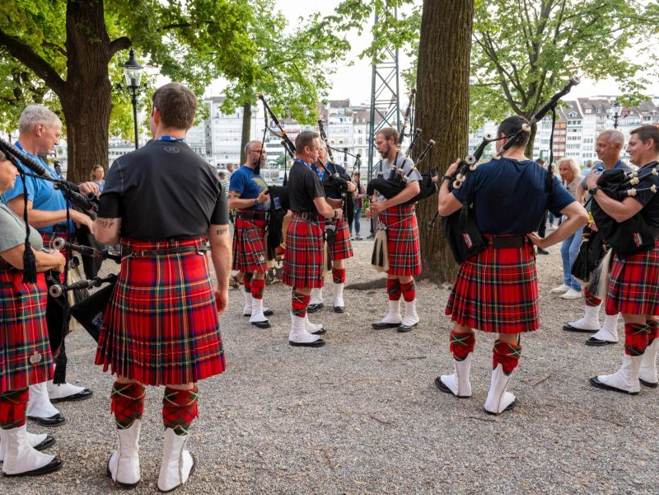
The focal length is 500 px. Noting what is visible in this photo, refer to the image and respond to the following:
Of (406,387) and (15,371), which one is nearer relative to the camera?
(15,371)

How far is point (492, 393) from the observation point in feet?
9.79

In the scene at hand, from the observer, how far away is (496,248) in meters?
2.88

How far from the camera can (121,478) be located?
2.20 metres

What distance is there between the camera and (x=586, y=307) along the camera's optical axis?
4.68 meters

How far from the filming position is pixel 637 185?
322 centimetres

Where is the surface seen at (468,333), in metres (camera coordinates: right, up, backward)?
(0.86, -0.53, -3.12)

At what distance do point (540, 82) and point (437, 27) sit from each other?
39.2 feet

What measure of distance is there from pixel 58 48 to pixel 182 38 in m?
2.91

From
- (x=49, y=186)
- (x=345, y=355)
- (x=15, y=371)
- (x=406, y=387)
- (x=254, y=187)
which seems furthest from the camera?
(x=254, y=187)

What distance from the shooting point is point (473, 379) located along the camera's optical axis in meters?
3.49

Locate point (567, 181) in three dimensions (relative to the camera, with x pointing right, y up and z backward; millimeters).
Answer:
(3333, 916, -7088)

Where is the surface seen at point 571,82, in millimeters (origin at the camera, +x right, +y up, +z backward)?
(1287, 876, -2700)

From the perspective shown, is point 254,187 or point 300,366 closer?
point 300,366

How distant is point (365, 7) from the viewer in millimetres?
7680

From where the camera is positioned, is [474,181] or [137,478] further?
[474,181]

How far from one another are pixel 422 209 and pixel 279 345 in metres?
2.90

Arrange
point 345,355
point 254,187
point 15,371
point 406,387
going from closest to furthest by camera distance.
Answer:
point 15,371 → point 406,387 → point 345,355 → point 254,187

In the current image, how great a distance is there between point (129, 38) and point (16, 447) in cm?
882

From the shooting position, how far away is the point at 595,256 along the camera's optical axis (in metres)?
4.50

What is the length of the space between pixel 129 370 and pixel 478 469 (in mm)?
1662

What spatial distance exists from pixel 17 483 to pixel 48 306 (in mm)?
834

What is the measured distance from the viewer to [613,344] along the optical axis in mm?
4281
